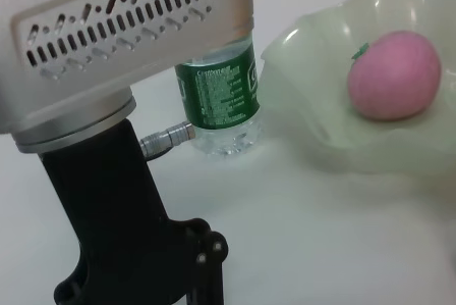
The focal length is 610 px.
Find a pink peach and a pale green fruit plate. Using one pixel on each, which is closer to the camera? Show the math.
Pink peach: at (394, 74), depth: about 43.5 cm
Pale green fruit plate: at (316, 107), depth: about 49.2 cm
Depths: 43.5 < 49.2
Closer to the camera: pink peach
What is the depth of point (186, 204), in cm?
44.9
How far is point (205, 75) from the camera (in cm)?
43.1
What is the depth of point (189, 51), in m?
0.21
